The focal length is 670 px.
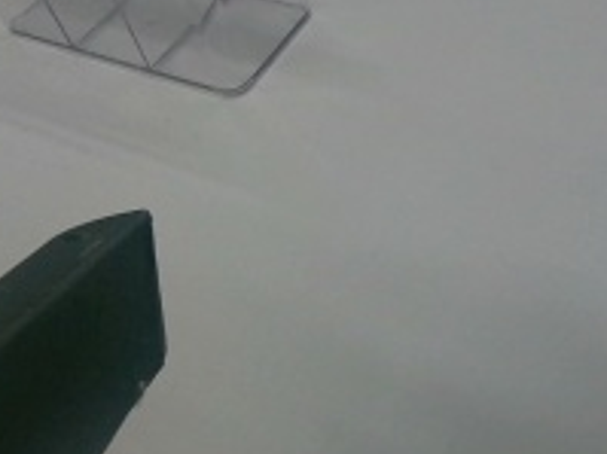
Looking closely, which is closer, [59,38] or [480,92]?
[480,92]

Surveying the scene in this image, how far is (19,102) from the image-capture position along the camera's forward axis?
0.922 feet

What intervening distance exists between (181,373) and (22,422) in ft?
0.43

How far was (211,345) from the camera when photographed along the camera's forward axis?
199 mm

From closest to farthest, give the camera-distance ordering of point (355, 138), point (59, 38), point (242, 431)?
point (242, 431) < point (355, 138) < point (59, 38)

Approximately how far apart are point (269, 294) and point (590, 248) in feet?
0.32

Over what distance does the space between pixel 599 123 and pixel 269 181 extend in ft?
0.38

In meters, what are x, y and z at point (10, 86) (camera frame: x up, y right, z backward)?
(0.058, -0.118, -0.288)

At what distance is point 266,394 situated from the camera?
0.19 meters

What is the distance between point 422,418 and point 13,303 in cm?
12.6

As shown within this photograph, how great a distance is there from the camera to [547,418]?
0.17 meters

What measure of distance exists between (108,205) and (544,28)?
0.581 ft

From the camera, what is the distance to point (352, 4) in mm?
281

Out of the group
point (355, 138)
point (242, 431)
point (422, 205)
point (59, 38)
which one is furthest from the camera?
point (59, 38)

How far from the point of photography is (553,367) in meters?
0.17

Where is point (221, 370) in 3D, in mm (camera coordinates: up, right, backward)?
(-40, -22, -193)

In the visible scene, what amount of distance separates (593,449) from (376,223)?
92mm

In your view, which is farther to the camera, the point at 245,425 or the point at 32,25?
the point at 32,25

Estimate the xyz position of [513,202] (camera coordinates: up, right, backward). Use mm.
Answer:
(8, 68, -206)

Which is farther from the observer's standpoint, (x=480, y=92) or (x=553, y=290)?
(x=480, y=92)

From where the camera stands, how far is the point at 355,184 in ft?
0.73

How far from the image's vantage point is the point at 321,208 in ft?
0.72

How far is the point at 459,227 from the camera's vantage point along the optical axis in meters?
0.20
